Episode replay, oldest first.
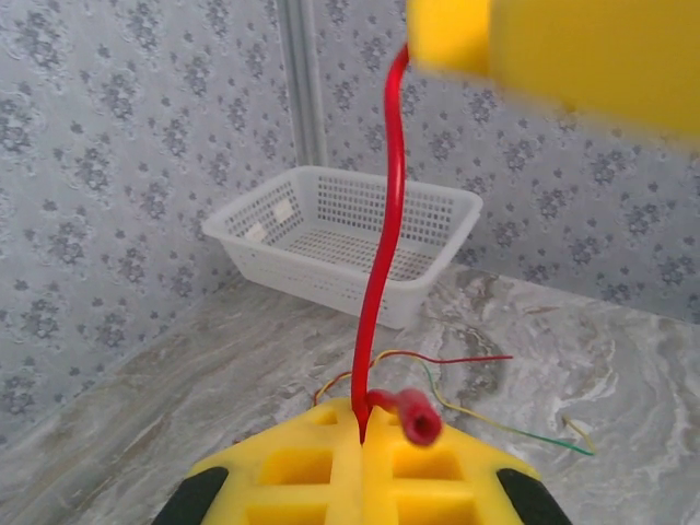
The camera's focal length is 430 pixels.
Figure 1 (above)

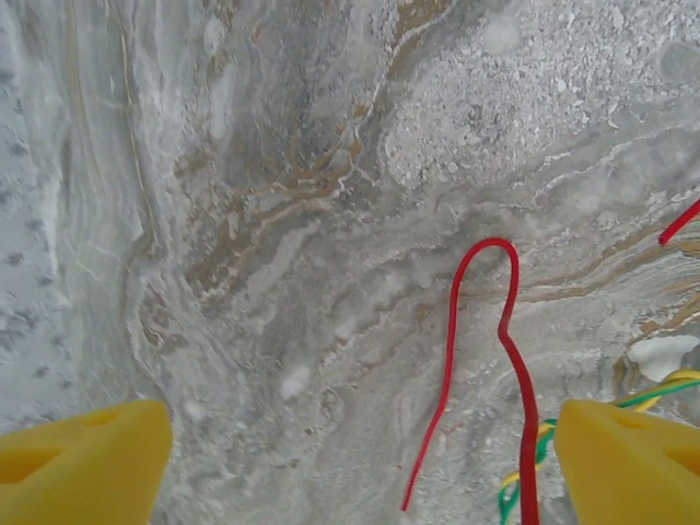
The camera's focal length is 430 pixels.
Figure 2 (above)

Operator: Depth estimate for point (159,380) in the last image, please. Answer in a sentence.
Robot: In camera coordinates, point (159,380) in the last image has a depth of 326 millimetres.
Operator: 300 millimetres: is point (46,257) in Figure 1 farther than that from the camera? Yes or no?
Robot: Yes
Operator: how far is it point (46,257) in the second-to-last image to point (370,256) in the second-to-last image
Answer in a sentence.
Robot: Point (46,257) in the second-to-last image and point (370,256) in the second-to-last image sit about 432 millimetres from each other.
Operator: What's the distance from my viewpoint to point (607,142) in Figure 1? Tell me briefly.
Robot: Point (607,142) in Figure 1 is at a depth of 547 millimetres.
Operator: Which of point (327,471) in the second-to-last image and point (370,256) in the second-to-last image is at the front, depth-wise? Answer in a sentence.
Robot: Comparing point (327,471) in the second-to-last image with point (370,256) in the second-to-last image, the nearer to the camera is point (327,471) in the second-to-last image.
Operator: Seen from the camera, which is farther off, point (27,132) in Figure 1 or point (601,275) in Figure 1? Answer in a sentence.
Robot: From the camera's viewpoint, the farther of point (27,132) in Figure 1 and point (601,275) in Figure 1 is point (601,275) in Figure 1.
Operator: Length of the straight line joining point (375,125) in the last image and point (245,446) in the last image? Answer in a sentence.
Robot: The distance of point (375,125) in the last image from point (245,446) in the last image is about 235 millimetres.
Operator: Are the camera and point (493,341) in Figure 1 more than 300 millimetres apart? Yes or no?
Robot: Yes
